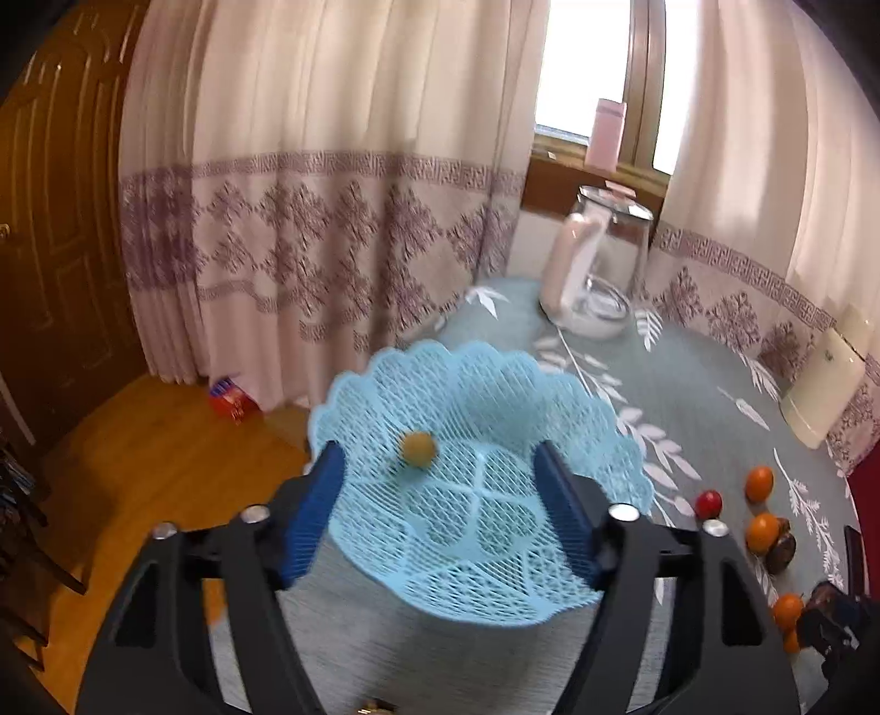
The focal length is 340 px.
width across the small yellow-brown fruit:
2.6 cm
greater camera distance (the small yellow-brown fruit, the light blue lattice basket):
the small yellow-brown fruit
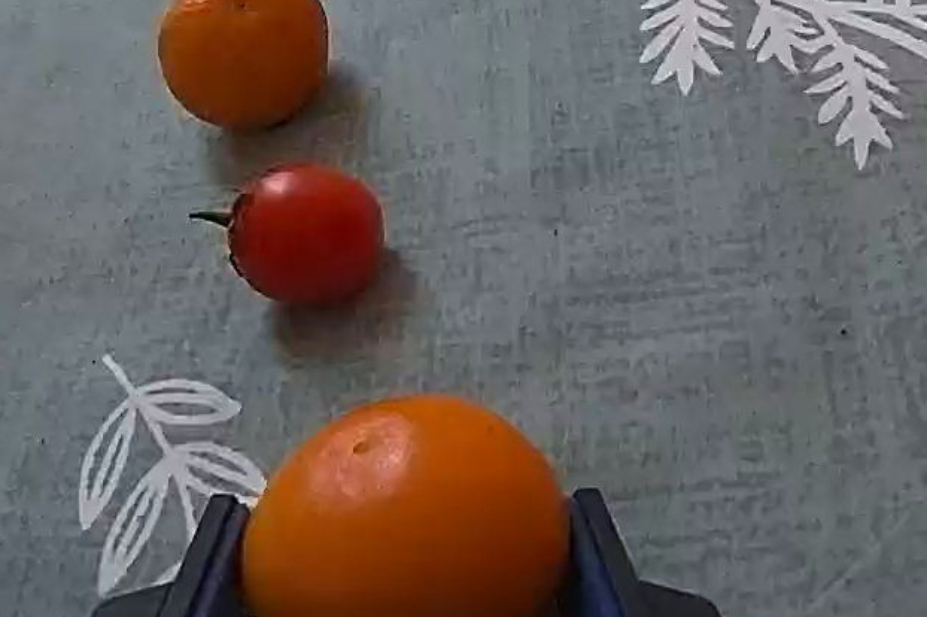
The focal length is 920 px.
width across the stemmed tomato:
2.8 cm
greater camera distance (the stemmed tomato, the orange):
the stemmed tomato
